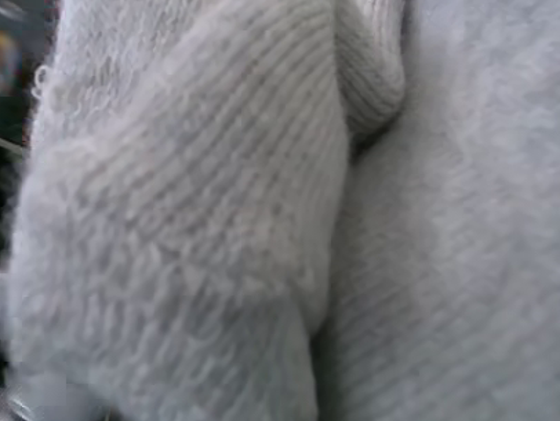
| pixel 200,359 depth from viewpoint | 8.5 centimeters |
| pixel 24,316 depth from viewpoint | 9.1 centimeters |
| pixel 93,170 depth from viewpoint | 8.4 centimeters |
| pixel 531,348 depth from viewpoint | 8.4 centimeters |
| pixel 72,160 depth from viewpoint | 8.6 centimeters |
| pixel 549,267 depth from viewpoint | 7.7 centimeters |
